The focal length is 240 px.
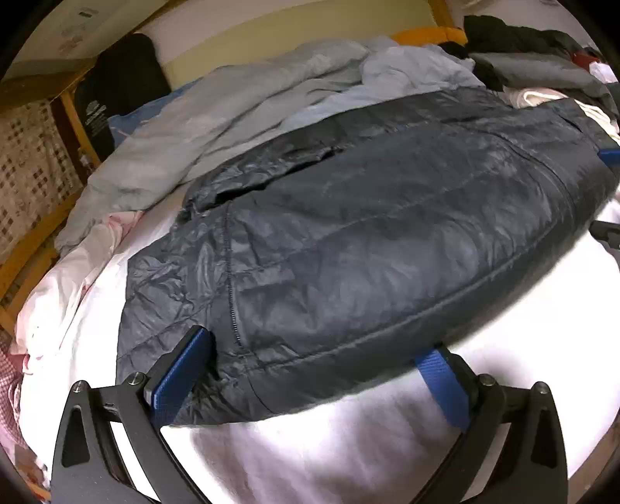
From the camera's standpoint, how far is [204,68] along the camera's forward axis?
2.333 ft

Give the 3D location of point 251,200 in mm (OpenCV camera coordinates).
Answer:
(-34, -35, 137)

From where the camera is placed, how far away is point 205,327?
0.333 feet

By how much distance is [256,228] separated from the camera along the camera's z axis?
117 millimetres

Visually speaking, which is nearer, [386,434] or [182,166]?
[386,434]

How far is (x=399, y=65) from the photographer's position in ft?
1.581

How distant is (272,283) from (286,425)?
0.066 metres

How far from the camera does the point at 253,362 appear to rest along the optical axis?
0.084m

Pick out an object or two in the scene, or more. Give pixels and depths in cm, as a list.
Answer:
- puffer jacket (368, 240): 8.9 cm

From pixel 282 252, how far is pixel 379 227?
0.042 meters

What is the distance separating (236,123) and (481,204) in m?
0.643

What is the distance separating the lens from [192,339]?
0.289 feet

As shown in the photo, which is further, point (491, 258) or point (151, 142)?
point (151, 142)

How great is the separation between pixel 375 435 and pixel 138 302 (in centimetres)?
15.6

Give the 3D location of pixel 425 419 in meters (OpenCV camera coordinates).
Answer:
(0.046, 0.064, 0.070)

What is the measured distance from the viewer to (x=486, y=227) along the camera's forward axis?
2.88 inches

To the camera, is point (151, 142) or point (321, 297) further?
point (151, 142)

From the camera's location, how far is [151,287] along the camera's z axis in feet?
0.426
